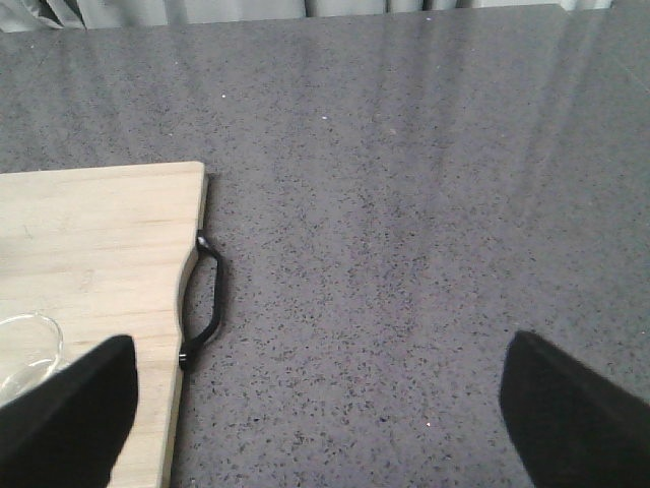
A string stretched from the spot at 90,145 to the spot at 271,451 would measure 35.8 centimetres.
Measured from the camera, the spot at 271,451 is 28.3 centimetres away.
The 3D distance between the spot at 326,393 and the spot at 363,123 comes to 29.9 centimetres.
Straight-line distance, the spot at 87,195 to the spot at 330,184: 20.3 centimetres.
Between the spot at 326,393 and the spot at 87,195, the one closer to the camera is the spot at 326,393.
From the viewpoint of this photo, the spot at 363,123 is 51.4 centimetres away.
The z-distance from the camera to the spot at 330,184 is 44.6 centimetres.
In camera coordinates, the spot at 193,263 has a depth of 37.2 centimetres.
